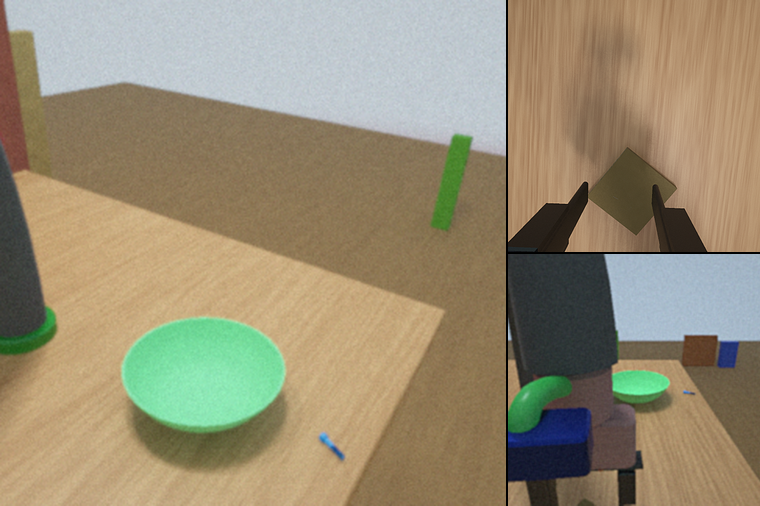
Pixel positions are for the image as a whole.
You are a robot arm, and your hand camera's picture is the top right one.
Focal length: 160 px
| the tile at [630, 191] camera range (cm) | 20.6 |
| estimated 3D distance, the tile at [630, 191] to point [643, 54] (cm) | 17.5 |
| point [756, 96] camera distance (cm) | 20.4 |
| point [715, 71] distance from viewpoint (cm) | 20.2 |
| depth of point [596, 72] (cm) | 20.3 |
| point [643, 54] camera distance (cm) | 20.1 |
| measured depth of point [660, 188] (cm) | 20.5 |
